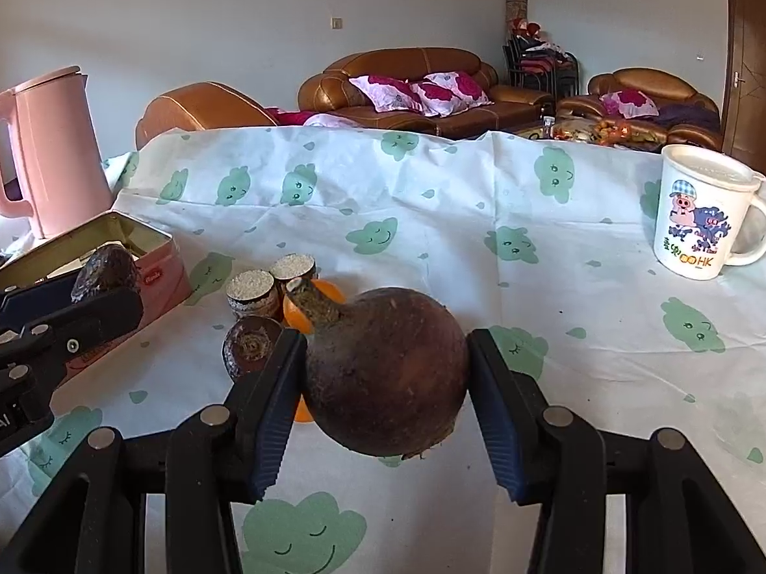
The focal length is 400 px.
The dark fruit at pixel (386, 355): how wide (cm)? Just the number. 4.2
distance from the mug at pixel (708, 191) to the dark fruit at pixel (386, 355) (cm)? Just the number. 29.4
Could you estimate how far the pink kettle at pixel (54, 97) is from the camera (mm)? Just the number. 354
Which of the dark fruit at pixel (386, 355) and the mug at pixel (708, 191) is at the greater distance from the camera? mug
